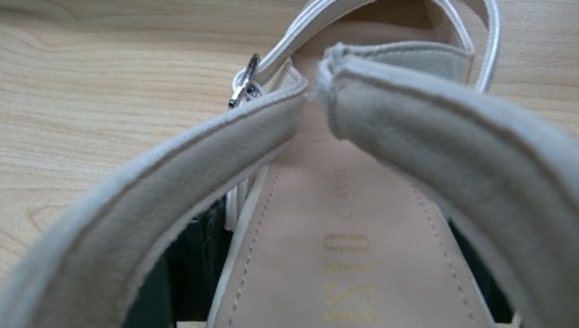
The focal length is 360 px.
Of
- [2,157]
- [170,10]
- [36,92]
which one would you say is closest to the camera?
[2,157]

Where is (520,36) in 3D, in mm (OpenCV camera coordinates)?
(120, -66, 179)

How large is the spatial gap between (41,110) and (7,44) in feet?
0.210

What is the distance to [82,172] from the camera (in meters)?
0.154

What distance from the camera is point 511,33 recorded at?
0.181m

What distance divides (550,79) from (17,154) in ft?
0.812

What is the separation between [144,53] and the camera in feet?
0.630

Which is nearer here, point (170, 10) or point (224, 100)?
point (224, 100)

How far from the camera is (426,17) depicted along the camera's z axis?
192mm

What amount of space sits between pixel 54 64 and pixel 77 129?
5.3 cm

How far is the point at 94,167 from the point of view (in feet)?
0.508

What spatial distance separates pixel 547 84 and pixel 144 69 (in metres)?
0.197

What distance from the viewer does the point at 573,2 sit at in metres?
0.190

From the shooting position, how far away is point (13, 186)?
0.500 ft

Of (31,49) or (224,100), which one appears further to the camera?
(31,49)

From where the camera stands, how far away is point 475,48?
18.0 cm

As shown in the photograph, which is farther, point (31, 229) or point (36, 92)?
point (36, 92)

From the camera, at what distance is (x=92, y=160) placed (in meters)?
0.157

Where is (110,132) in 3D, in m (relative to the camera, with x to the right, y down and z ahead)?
(-0.082, -0.014, 0.164)

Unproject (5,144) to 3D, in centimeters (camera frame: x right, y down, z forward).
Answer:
(-13.0, -0.9, 16.5)

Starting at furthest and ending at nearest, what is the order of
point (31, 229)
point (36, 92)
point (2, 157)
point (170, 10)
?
point (170, 10) > point (36, 92) > point (2, 157) > point (31, 229)

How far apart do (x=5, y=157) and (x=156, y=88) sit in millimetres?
72

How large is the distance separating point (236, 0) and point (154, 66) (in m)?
0.065
